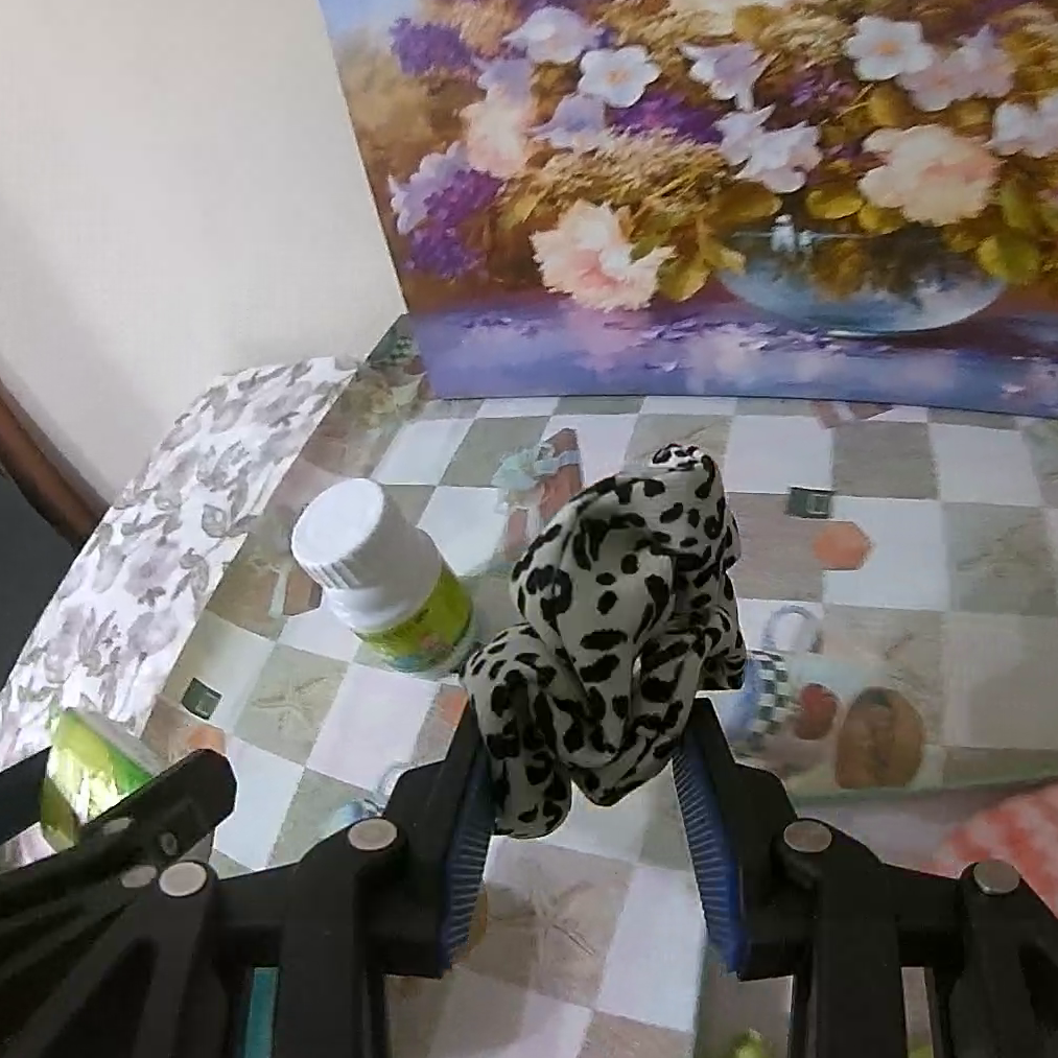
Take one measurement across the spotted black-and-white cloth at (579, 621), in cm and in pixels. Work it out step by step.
Actual size ≈ 4.0 cm
Edge pixels: (517, 564), (685, 719)
Size in pixels = √((685 − 517)² + (719 − 564)²) = 229 px
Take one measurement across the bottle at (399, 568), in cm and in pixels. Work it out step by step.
Actual size ≈ 5.6 cm
Edge pixels: (345, 624), (430, 538)
Size in pixels = √((430 − 345)² + (624 − 538)²) = 121 px
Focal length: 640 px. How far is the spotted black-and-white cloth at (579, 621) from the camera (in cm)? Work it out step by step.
Depth = focal length × actual size / size in pixels = 640 × 4.0 / 229 = 11.2 cm
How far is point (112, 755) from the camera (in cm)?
13.1
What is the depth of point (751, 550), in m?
0.319
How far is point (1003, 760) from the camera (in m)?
0.218
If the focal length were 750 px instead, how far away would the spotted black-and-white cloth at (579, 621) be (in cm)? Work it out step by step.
Depth = focal length × actual size / size in pixels = 750 × 4.0 / 229 = 13.1 cm
